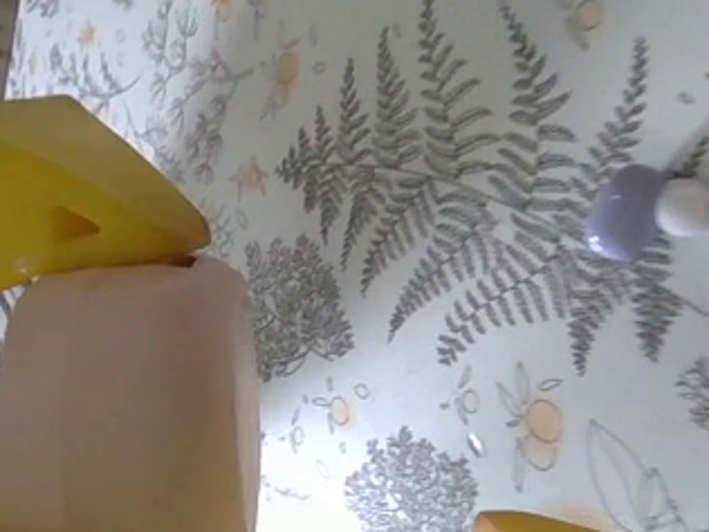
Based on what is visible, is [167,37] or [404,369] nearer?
[404,369]

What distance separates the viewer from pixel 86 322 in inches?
3.59

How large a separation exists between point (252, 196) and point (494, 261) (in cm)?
12.1

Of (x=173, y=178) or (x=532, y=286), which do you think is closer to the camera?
(x=532, y=286)

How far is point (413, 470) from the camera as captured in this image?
26.6cm

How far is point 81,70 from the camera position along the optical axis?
46.6 cm

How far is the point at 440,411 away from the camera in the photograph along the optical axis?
0.26 m

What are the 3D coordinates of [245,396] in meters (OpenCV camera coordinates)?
(-0.013, 0.015, 0.102)

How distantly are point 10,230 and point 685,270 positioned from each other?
14.9 cm

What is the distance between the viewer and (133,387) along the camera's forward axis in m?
0.09

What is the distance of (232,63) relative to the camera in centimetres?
34.4

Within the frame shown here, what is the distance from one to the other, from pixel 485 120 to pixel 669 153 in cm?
5.4

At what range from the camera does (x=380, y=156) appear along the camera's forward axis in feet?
0.91

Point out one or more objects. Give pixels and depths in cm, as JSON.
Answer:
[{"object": "pink case", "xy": [126, 438], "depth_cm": 8.9}]

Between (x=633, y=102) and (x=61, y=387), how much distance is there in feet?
0.53

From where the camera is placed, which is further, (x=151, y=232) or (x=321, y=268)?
(x=321, y=268)

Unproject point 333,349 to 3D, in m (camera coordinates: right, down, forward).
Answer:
(-0.008, 0.027, 0.295)

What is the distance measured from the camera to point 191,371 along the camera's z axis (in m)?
0.09
